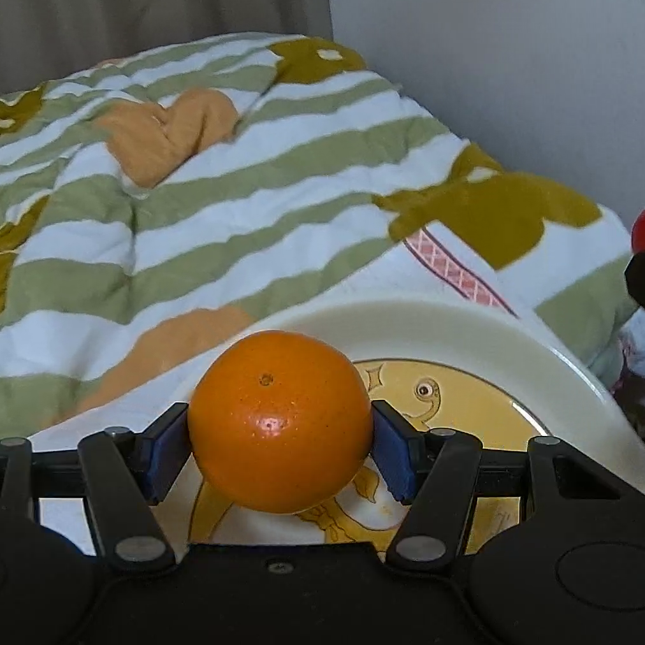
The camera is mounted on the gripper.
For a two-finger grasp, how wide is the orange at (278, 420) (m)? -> About 0.052 metres.
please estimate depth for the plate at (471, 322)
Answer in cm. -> About 19.4 centimetres.
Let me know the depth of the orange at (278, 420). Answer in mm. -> About 121 millimetres.
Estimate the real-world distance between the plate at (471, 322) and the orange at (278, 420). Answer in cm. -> About 11.2 centimetres.
